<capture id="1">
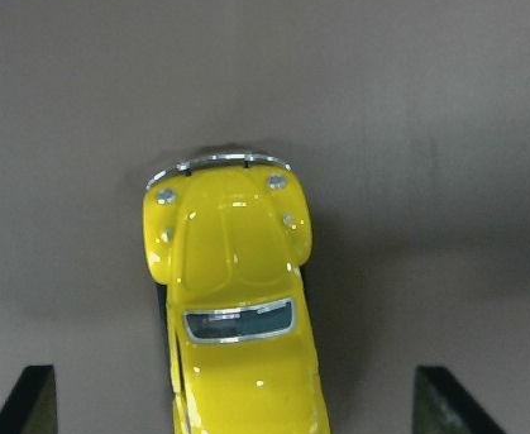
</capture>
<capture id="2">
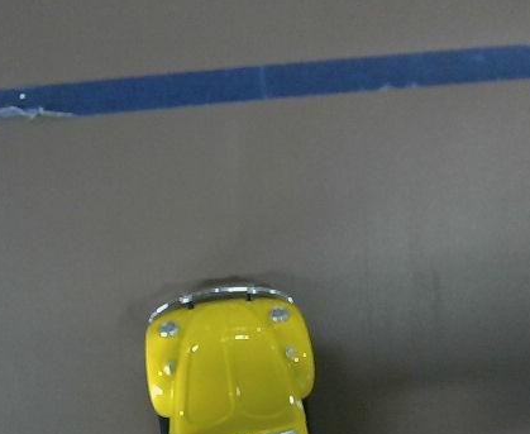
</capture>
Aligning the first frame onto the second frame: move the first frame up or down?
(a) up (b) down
(b)
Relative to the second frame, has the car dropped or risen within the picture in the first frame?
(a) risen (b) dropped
(a)
